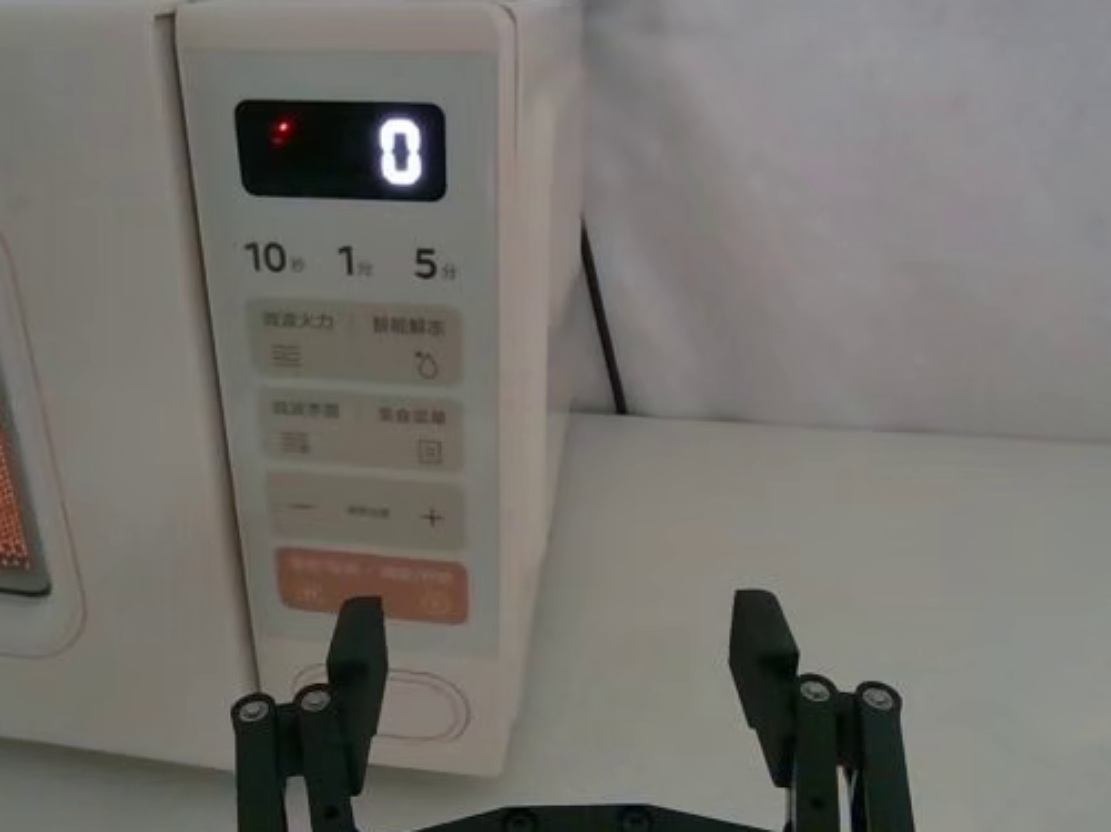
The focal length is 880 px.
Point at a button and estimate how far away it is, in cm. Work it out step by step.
Position in the image: (391, 513)
Opposite edges: (270, 505), (464, 518)
Size in pixels = √((464 − 270)² + (518 − 505)²) = 194 px
True size ≈ 5.7 cm
Distance from the camera = focal length × true size / size in pixels = 880 × 5.7 / 194 = 25.9 cm
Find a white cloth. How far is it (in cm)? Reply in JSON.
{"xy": [908, 147], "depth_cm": 47.1}
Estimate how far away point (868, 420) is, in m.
0.54
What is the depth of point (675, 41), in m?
0.47
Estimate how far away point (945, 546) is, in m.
0.43
